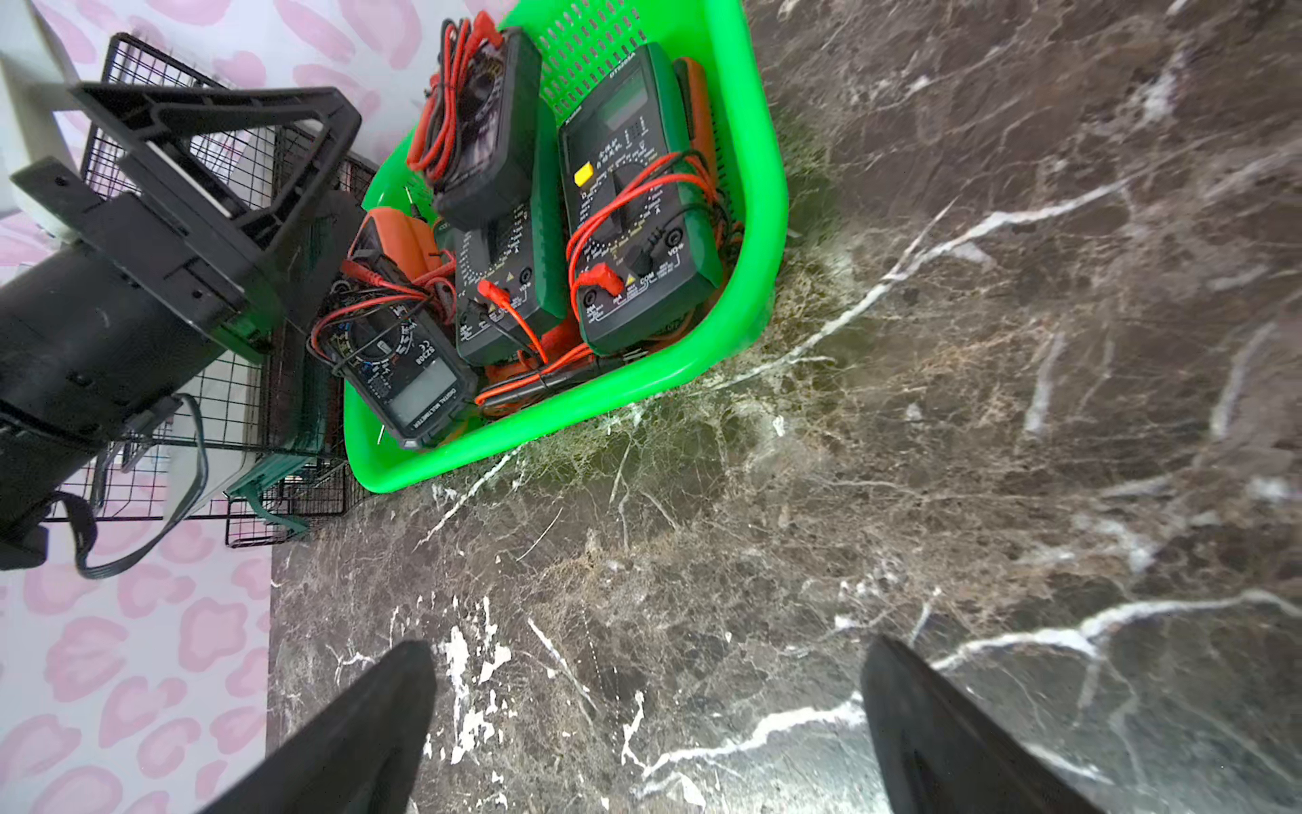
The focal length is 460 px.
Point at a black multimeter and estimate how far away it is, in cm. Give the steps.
Location: (390, 349)
Edge pixels: (363, 400), (447, 337)
Apparent size = √((447 − 363)² + (400 − 337)²) = 105 px
True size ≈ 6.8 cm
Distance from the camera = focal length × true size ÷ apparent size = 460 × 6.8 ÷ 105 = 29.8 cm
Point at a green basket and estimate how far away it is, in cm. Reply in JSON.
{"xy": [585, 35], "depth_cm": 30.6}
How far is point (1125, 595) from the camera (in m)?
0.178
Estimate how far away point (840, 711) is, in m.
0.230
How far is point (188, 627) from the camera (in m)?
0.643
